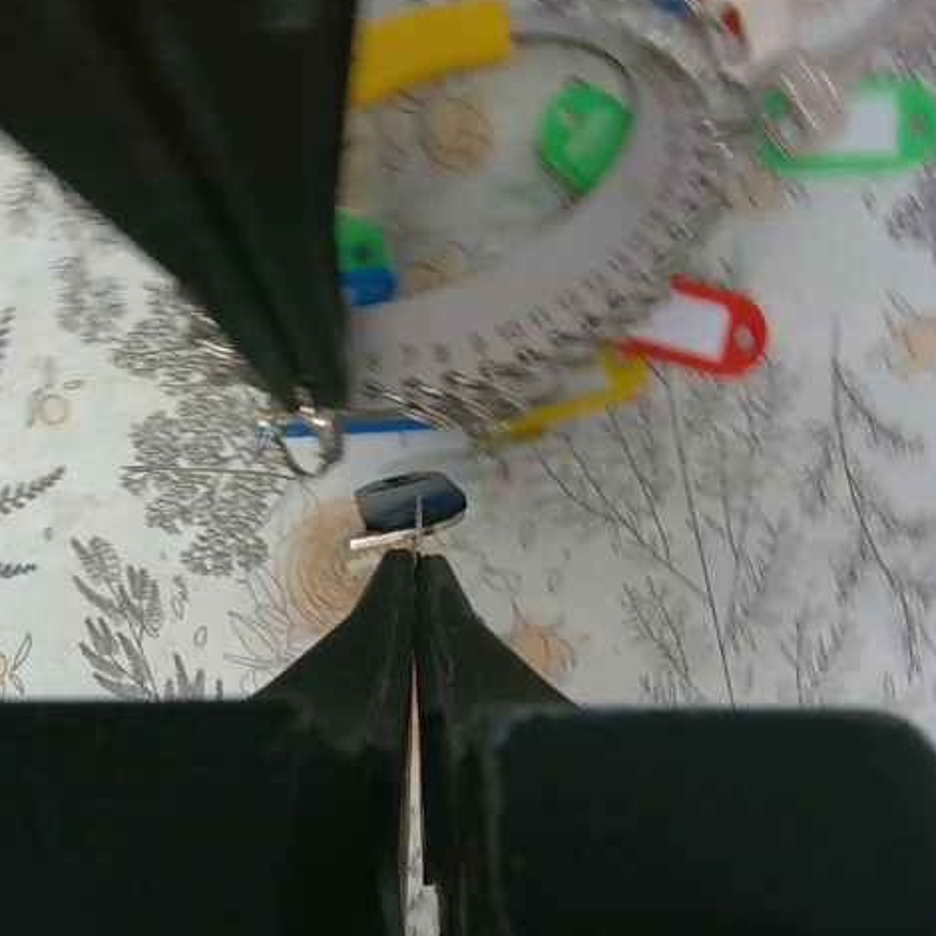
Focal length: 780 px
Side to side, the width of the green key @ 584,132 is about 2 cm.
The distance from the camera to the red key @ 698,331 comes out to 20 cm.
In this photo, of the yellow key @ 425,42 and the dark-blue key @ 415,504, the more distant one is the yellow key.
